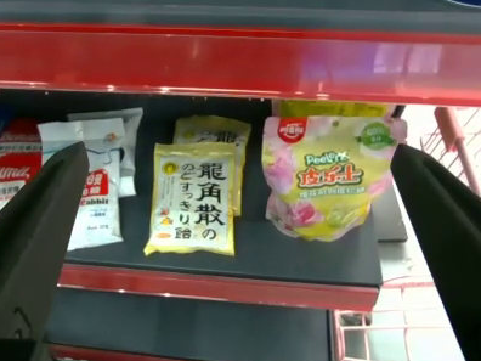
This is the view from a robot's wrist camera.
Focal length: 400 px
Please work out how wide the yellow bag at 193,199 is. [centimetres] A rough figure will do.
~12 centimetres
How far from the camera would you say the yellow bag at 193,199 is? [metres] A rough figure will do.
~0.61 metres
